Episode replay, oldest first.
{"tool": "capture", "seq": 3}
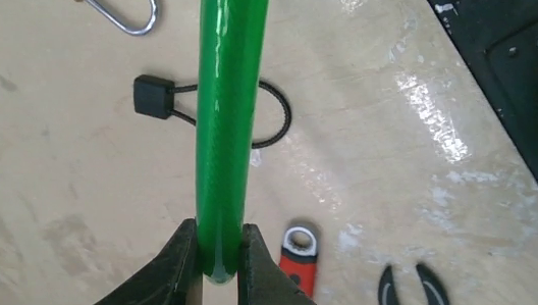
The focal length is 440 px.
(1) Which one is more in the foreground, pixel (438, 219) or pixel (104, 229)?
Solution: Pixel (438, 219)
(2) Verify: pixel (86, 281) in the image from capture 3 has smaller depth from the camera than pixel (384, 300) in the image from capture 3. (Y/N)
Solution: N
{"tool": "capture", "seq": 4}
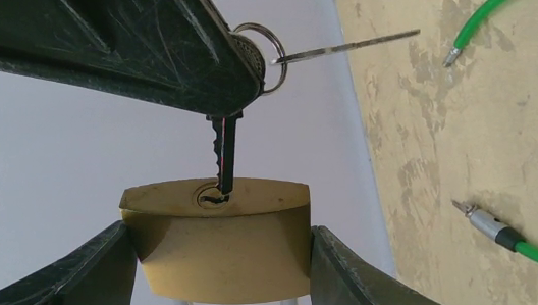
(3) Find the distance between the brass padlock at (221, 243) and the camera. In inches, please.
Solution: 4.9 inches
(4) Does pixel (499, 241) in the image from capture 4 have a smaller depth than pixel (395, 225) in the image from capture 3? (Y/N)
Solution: N
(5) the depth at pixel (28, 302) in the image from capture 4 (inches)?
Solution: 3.0 inches
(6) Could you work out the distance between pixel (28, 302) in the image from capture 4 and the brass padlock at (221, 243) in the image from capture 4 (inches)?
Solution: 2.2 inches
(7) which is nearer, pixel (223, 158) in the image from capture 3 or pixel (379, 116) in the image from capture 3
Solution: Pixel (223, 158) in the image from capture 3
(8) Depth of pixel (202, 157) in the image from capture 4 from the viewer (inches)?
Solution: 28.5 inches
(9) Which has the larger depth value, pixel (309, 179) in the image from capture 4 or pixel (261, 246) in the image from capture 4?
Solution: Pixel (309, 179) in the image from capture 4
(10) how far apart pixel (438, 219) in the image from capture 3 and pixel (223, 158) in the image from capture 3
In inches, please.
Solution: 12.0 inches
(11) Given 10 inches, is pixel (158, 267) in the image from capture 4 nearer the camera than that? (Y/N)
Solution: Y
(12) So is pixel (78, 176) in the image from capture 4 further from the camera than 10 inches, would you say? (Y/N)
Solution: Y
